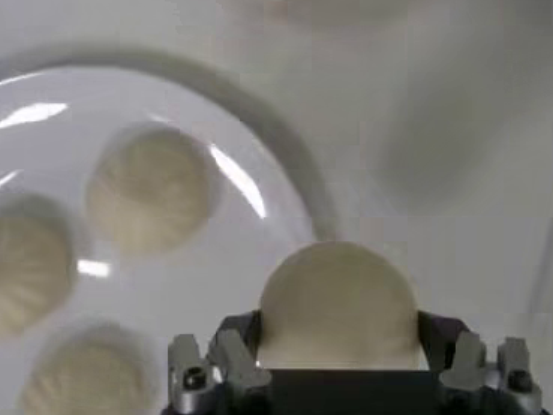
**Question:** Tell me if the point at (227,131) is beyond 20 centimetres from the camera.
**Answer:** yep

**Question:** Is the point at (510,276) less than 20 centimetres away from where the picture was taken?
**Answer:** nope

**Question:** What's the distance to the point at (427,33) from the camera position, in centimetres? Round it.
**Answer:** I'd estimate 42 centimetres.

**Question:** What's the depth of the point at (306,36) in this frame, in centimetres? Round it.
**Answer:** Around 41 centimetres.

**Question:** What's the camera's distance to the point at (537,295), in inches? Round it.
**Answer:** Looks like 17 inches.

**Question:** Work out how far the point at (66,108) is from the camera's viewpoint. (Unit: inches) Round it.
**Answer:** It's about 14 inches away.

